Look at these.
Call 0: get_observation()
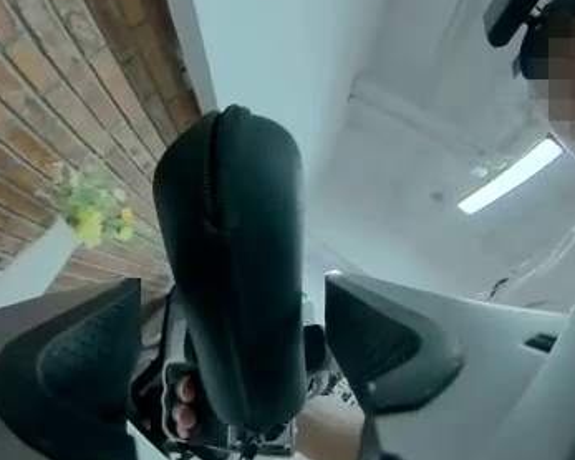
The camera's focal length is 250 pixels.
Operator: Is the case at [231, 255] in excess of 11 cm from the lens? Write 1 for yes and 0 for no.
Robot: 0
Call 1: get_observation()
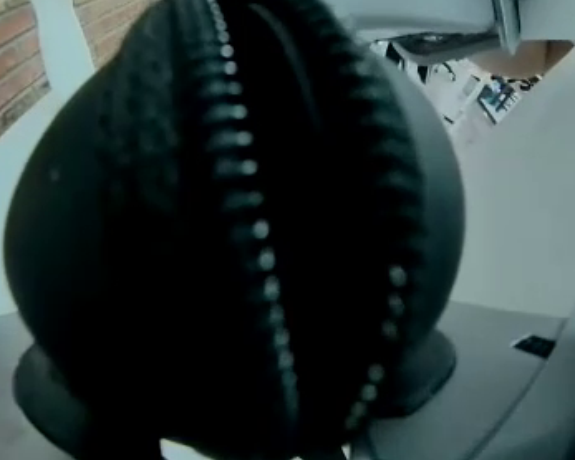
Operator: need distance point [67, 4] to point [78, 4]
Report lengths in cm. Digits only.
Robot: 26.4
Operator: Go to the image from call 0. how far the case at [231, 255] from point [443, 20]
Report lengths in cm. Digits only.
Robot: 206.4
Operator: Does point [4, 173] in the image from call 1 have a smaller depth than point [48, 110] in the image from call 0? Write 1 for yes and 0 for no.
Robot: 1
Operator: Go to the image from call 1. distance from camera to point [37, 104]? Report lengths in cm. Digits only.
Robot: 30.1
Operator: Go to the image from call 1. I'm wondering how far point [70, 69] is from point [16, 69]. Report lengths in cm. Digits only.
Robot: 16.1
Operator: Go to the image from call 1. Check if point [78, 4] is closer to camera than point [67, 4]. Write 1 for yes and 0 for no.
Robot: 0
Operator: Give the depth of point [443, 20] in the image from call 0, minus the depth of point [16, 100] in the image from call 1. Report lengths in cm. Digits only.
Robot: 93.0
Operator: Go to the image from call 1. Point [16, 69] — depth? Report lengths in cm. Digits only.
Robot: 24.4
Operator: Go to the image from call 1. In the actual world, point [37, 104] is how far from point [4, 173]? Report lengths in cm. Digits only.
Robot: 17.8
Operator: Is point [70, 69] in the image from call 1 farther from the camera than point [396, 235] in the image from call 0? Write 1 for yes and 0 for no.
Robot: 0
